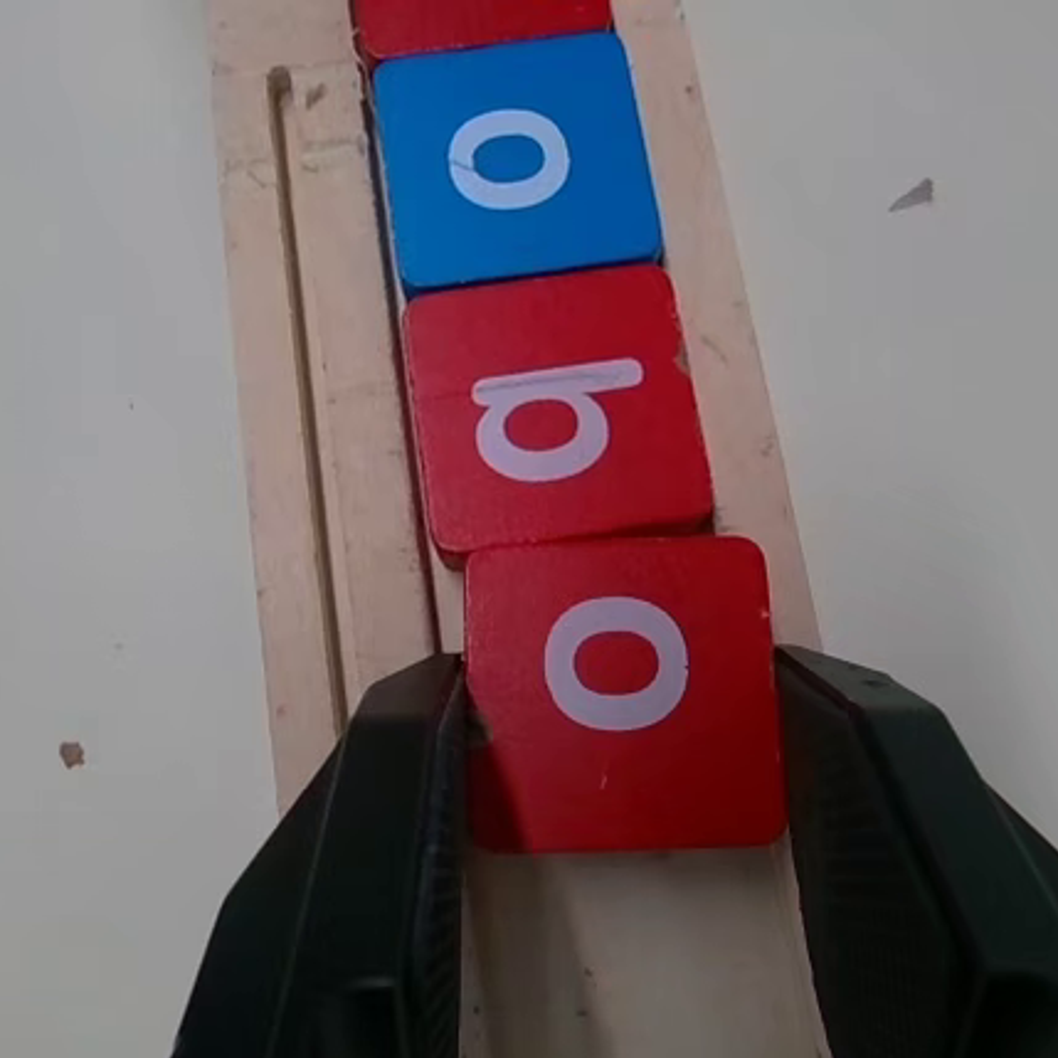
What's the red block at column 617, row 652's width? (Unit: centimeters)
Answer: 2.8 cm
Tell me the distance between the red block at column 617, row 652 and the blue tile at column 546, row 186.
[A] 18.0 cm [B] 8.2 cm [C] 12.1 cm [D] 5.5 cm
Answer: [D] 5.5 cm
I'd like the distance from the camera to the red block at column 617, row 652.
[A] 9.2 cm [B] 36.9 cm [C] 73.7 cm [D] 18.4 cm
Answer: [A] 9.2 cm
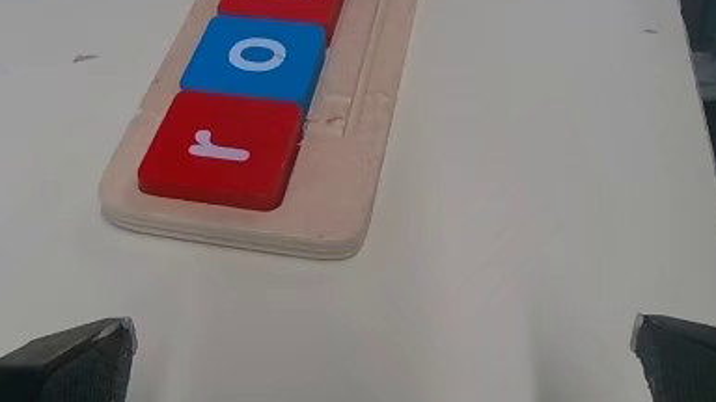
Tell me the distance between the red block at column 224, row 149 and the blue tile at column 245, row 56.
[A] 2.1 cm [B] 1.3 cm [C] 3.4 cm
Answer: [C] 3.4 cm
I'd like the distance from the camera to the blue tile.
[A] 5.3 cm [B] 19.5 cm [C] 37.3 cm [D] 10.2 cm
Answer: [B] 19.5 cm
